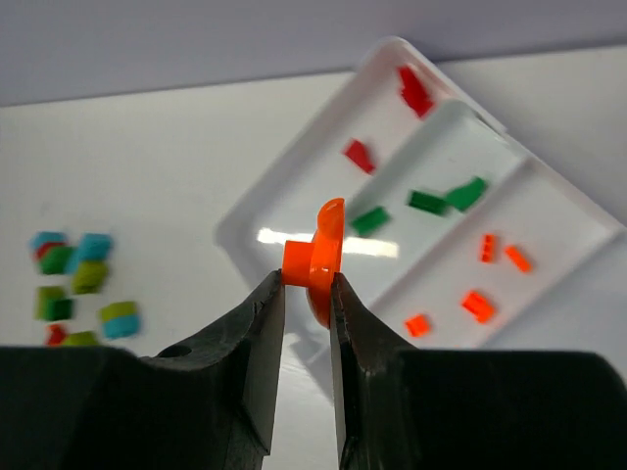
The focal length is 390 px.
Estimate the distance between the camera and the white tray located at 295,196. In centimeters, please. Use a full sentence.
The z-distance from the camera to the white tray located at 295,196 is 42.6 centimeters.
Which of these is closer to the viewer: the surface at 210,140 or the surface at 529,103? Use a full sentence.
Of the two, the surface at 210,140 and the surface at 529,103, the one nearest the camera is the surface at 529,103.
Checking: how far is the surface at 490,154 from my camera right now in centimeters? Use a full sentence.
The camera sees the surface at 490,154 at a depth of 33.7 centimeters.
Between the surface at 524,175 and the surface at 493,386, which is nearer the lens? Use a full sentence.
Of the surface at 493,386 and the surface at 524,175, the shallower in depth is the surface at 493,386.
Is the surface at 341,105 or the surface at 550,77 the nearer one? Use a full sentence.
Comparing the surface at 341,105 with the surface at 550,77, the nearer to the camera is the surface at 550,77.
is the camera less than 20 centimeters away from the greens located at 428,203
no
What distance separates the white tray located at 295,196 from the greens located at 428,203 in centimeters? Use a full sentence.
As the crow flies, the white tray located at 295,196 to the greens located at 428,203 is 14.7 centimeters.
